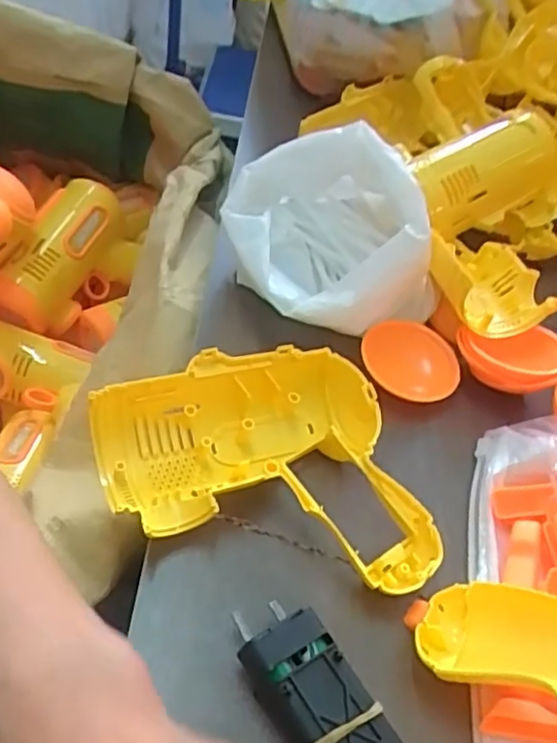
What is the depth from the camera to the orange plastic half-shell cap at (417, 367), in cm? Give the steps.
Edge pixels: (362, 360), (458, 360)
True size across the line of sight ≈ 5.3 cm
Size in the image = 458 - 362 = 96 px
Focal length ≈ 680 px
Depth = focal length * true size / size in the image = 680 * 5.3 / 96 = 37.5 cm
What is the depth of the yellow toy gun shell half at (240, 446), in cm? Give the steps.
Edge pixels: (90, 436), (433, 519)
True size across the line of sight ≈ 15.8 cm
Size in the image = sqrt((433 - 90)^2 + (519 - 436)^2) = 353 px
Depth = focal length * true size / size in the image = 680 * 15.8 / 353 = 30.4 cm
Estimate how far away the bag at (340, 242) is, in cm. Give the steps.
Edge pixels: (356, 121), (356, 336)
True size across the line of sight ≈ 12.3 cm
Size in the image = 336 - 121 = 215 px
Depth = focal length * true size / size in the image = 680 * 12.3 / 215 = 38.9 cm
